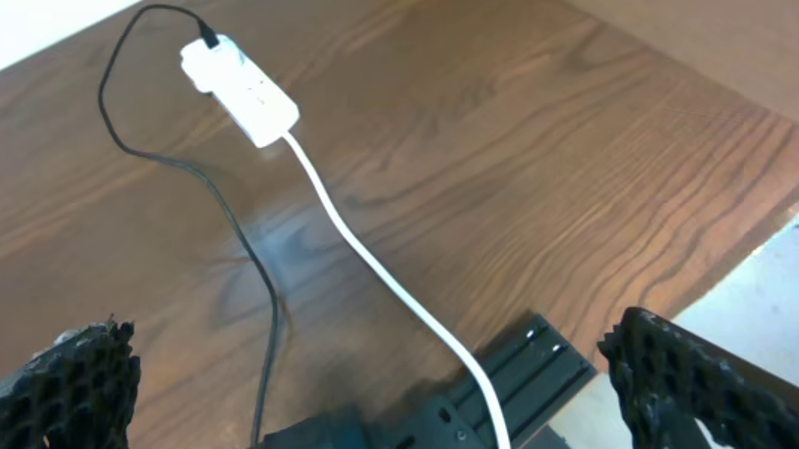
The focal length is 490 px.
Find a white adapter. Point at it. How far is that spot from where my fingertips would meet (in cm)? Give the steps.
Where the fingertips would meet: at (356, 360), depth ≈ 9.5 cm
White adapter: at (224, 73), depth ≈ 58.1 cm
Ahead = object depth - fingertip depth = 58.1 - 9.5 = 48.6 cm
Right of the fingertips ≈ -16.0 cm
Down from the fingertips ≈ -16.6 cm
Total distance = √(ahead² + right² + down²) = √(48.6² + (-16.0)² + (-16.6)²) = 53.8 cm
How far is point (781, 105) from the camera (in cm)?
49.2
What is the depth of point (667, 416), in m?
0.081
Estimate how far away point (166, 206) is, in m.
0.529
